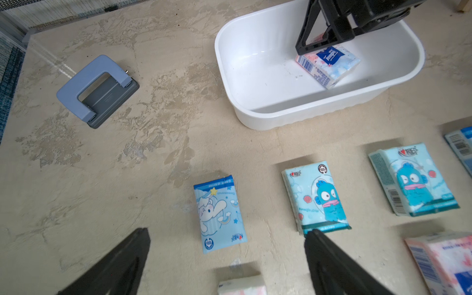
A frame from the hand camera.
forward TCP travel left to the white storage box at column 276, row 95	20.2 centimetres.
hand lateral shift for the grey-blue hole punch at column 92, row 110	Left by 22.6 centimetres.
finger alignment to the white storage box at column 276, row 95	Right by 7.6 centimetres / up by 3.2 centimetres.
forward reach from fingertips to the grey-blue hole punch	20.7 centimetres.
required vertical end effector shift to the grey-blue hole punch, wrist frame	Up by 0.9 centimetres.
